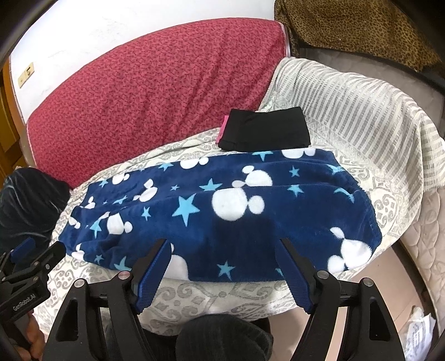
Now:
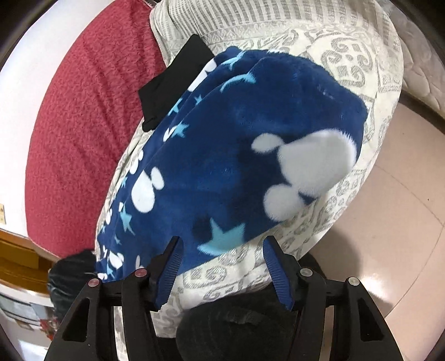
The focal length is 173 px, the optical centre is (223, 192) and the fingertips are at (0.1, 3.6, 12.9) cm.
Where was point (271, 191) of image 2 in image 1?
[333, 257]
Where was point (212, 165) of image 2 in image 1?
[306, 226]
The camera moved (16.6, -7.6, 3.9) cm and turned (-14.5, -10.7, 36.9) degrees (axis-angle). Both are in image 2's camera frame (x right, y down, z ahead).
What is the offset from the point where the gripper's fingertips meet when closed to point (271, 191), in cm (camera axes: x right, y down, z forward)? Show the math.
Match in image 1: (333, 257)
Lens distortion: too large to triangulate
Depth ≈ 13.5 cm
Right of the camera = (x - centre x) × depth / focal length = (271 - 223) × 13.5 / 173 = 3.7 cm
Down from the camera = (y - centre y) × depth / focal length = (191 - 192) × 13.5 / 173 = -0.1 cm
Offset = (right, down, depth) - fingertips = (3.7, -0.1, 13.5) - (0.1, 3.6, 12.9) = (3.6, -3.7, 0.6) cm
Would closing now pinch that exact spot? no
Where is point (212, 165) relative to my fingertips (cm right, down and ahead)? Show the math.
Match in image 1: (306, 226)
Lens distortion: too large to triangulate
Depth ≈ 16.9 cm
Right of the camera = (x - centre x) × depth / focal length = (212 - 223) × 16.9 / 173 = -1.1 cm
Down from the camera = (y - centre y) × depth / focal length = (165 - 192) × 16.9 / 173 = -2.6 cm
Offset = (right, down, depth) - fingertips = (-1.1, -2.6, 16.9) - (0.1, 3.6, 12.9) = (-1.2, -6.2, 4.0) cm
Would closing now pinch that exact spot? no
